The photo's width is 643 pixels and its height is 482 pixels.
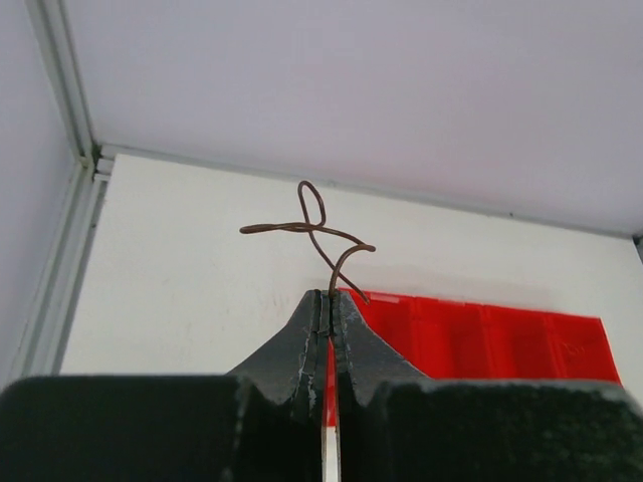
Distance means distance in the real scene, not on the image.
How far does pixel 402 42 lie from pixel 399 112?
0.12 meters

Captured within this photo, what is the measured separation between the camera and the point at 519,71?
1.990 ft

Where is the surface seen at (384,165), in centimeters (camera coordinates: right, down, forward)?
(11.2, -13.5, 78.1)

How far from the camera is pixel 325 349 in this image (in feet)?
0.31

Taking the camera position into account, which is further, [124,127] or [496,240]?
[496,240]

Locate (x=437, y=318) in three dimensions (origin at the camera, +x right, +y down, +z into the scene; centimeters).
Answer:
(18.8, 12.7, 70.0)

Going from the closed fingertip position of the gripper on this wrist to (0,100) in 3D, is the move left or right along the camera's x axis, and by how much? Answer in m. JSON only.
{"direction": "left", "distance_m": 0.347}

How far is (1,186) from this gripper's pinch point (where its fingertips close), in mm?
510

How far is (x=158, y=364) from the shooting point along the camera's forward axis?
0.58 m

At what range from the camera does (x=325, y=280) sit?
2.330 ft

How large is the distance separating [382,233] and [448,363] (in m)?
0.25

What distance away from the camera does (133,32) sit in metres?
0.56

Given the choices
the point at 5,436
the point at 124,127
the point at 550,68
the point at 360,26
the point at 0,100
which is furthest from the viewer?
the point at 124,127

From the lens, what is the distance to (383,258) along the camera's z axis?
0.76 meters

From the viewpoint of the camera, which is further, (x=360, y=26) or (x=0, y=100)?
(x=360, y=26)

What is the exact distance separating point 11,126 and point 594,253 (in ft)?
3.45

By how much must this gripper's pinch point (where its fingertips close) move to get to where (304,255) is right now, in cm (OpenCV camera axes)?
(-3.1, 0.4, 57.3)

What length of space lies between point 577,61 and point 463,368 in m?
0.48

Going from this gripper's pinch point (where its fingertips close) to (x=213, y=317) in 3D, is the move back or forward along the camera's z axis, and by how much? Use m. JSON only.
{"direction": "forward", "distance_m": 0.480}

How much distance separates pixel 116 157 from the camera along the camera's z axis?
71.4 centimetres

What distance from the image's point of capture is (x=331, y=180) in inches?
32.09

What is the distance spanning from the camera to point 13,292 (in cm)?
55.2

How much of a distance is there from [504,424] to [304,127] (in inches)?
27.45

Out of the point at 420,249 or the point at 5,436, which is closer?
the point at 5,436

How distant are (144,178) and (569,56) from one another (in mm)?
655

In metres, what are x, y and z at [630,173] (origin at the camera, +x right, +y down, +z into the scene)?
(0.592, -0.130, 0.808)

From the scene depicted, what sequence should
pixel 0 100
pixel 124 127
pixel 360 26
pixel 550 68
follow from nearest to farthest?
pixel 0 100
pixel 360 26
pixel 550 68
pixel 124 127
